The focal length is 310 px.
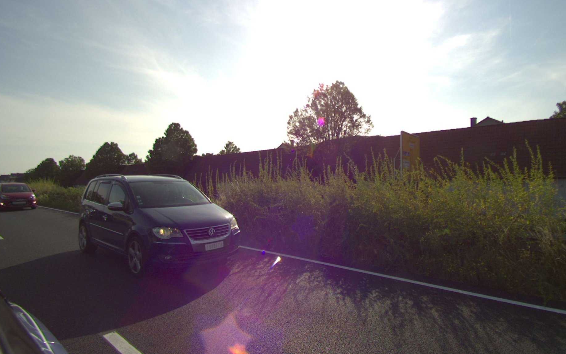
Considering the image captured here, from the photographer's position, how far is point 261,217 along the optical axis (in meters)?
8.23

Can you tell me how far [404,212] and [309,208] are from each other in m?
2.18

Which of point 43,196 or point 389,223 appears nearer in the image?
point 389,223

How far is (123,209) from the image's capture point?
6.10m

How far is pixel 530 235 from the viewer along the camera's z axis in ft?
15.4

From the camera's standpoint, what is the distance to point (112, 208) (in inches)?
241

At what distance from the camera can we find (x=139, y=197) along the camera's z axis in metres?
8.02

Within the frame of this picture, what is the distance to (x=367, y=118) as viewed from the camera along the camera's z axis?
2826cm

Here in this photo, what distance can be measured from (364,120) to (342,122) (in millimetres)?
2795

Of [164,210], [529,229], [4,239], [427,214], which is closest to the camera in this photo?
[529,229]

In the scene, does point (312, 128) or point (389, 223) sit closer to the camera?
point (389, 223)

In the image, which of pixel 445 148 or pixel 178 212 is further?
pixel 445 148

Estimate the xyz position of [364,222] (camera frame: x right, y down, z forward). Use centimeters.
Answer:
(162, 89, 614)

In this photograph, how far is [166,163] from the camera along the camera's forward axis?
4513 centimetres

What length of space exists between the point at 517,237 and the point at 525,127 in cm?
2198

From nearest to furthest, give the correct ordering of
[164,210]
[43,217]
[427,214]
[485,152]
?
[427,214]
[164,210]
[43,217]
[485,152]

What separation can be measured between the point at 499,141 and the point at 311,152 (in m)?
14.2

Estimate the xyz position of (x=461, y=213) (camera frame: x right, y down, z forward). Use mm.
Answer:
(3138, 626, 5405)

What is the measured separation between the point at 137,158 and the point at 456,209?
7837cm

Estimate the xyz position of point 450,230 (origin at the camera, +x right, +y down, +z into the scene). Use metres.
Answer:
(2.61, 0.81, 4.80)

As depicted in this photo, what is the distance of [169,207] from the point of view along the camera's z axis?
6895 millimetres

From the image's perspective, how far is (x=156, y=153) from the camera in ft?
153

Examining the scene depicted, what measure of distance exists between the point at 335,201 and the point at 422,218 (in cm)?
206
